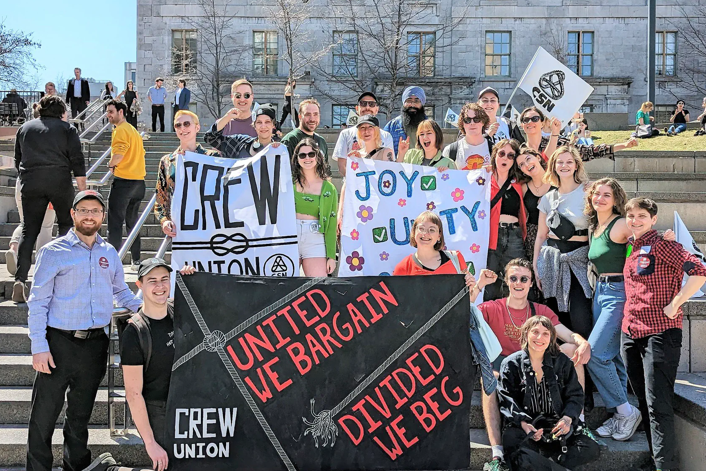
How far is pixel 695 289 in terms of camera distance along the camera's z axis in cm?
460

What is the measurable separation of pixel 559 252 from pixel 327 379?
2.24 meters

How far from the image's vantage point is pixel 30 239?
21.9 ft

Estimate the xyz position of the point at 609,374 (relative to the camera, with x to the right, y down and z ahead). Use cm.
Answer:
(196, 106, 520)

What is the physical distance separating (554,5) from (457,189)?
29.5 meters

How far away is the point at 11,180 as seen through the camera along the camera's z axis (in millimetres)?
11771

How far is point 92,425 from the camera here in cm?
547

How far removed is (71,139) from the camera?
6.73 metres

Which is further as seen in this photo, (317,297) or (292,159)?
(292,159)

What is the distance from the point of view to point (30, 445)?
14.9 feet

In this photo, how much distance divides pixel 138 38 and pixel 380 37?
11.4 meters

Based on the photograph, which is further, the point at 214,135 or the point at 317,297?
the point at 214,135

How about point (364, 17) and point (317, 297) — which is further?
point (364, 17)

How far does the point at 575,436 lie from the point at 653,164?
942cm

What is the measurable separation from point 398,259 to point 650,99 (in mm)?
16718

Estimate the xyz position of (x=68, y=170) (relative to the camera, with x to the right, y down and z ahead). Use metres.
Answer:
(-2.83, -0.65, 6.79)

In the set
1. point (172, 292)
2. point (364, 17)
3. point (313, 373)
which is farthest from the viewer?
point (364, 17)

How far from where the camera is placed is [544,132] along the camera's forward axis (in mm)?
7737

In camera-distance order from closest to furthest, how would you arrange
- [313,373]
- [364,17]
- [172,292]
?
[313,373]
[172,292]
[364,17]

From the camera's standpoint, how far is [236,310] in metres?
4.68

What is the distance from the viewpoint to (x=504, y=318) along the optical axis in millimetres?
5188

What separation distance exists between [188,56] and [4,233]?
23620 mm

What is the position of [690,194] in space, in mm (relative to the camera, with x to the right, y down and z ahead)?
(4829, -593, 9766)
